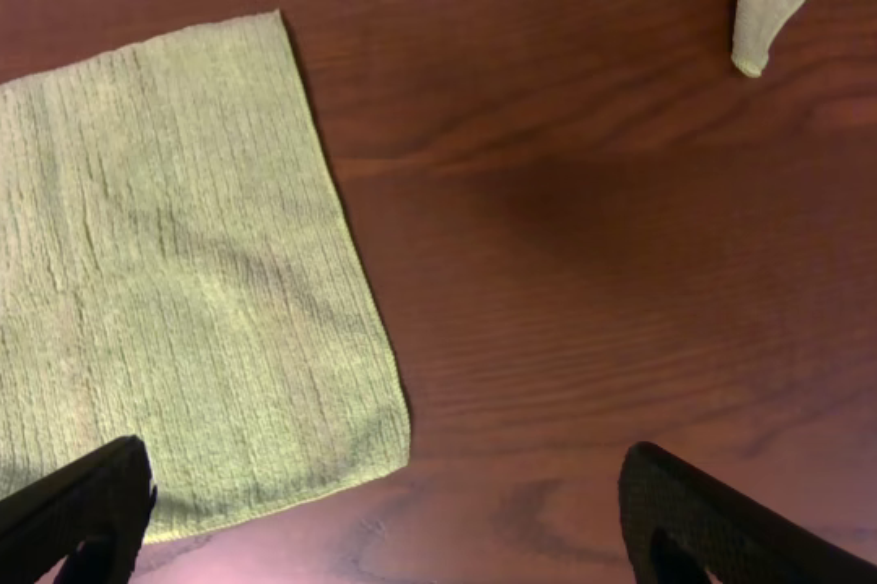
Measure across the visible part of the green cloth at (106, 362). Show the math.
Physical size ≈ 30.0 cm
Edge pixels: (26, 79), (157, 541)
Apparent size = √((157 − 26)² + (541 − 79)²) = 480 px
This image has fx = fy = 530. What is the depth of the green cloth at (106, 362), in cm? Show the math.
Depth = focal length × physical size ÷ apparent size = 530 × 30.0 ÷ 480 = 33.1 cm
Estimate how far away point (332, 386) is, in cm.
29.8
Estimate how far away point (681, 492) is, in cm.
7.7
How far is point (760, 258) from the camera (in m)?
0.295
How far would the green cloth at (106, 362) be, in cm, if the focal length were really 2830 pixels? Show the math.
Depth = focal length × physical size ÷ apparent size = 2830 × 30.0 ÷ 480 = 176.9 cm
